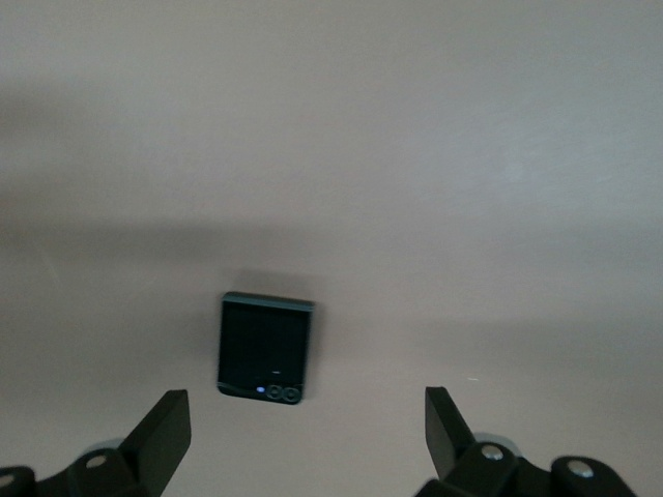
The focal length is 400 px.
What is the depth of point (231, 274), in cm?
32.4
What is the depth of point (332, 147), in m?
0.305
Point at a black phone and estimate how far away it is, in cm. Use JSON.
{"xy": [265, 330], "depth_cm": 31.1}
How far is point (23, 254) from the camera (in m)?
0.336
